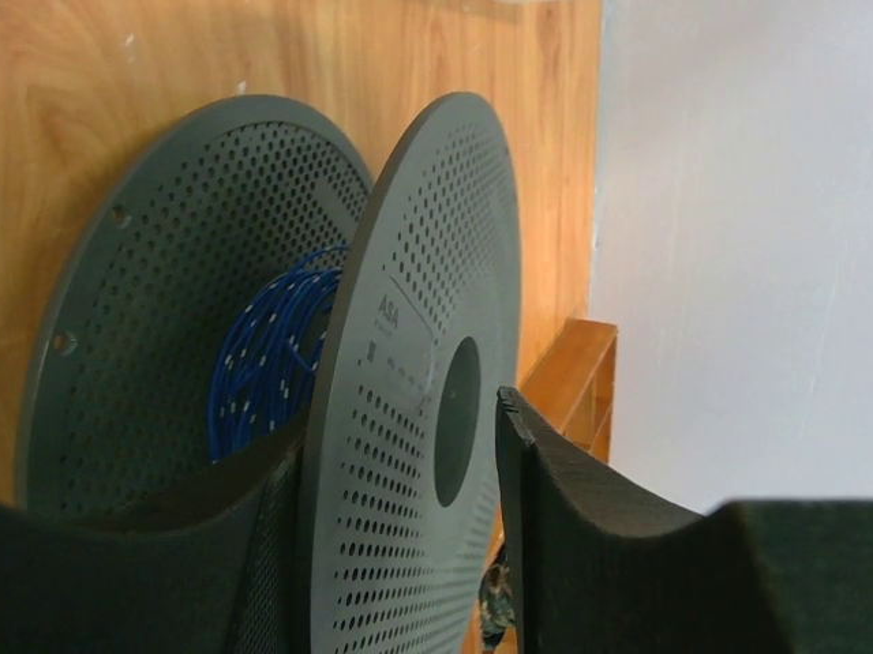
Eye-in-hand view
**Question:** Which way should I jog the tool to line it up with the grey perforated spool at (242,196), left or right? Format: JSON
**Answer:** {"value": "left"}

